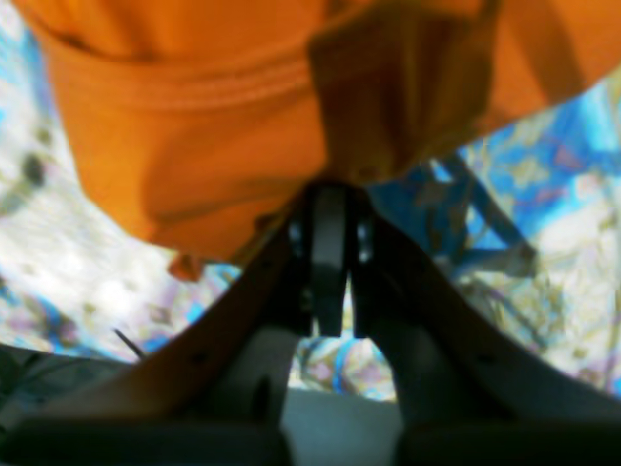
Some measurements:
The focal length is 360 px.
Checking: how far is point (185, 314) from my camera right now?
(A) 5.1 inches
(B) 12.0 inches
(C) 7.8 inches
(C)
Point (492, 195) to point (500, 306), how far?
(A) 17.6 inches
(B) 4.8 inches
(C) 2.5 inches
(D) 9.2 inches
(C)
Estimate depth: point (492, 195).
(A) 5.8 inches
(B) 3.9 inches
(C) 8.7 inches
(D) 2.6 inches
(A)
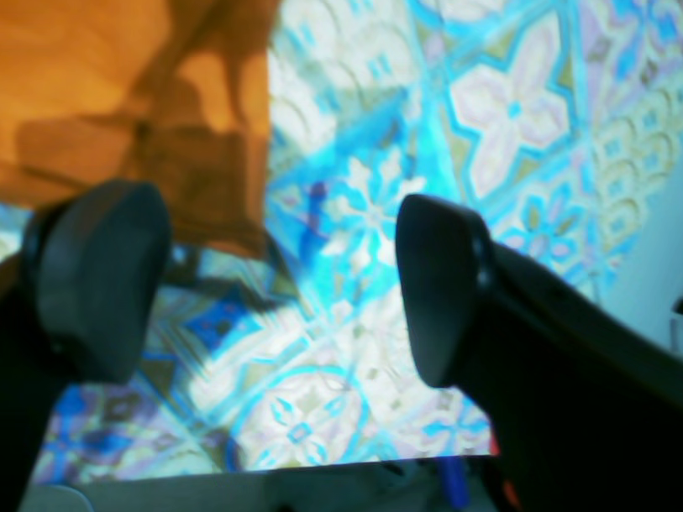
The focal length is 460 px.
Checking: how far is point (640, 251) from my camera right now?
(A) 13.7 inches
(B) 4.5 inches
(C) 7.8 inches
(A)
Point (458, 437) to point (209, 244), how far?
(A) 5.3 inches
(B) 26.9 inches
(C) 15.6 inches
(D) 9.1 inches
(D)
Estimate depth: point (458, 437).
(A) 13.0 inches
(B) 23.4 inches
(A)
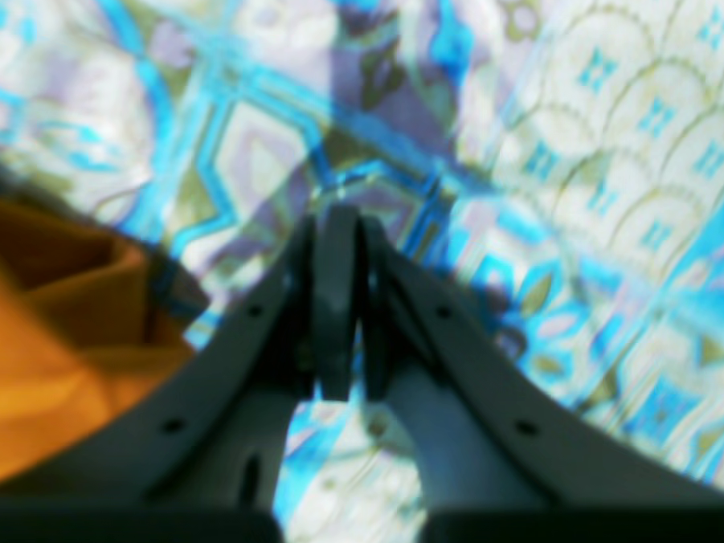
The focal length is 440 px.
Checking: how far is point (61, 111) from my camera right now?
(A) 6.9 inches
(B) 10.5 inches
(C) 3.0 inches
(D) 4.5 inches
(D)
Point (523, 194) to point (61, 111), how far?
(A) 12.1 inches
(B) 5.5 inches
(B)
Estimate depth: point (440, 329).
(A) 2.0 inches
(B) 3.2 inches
(B)
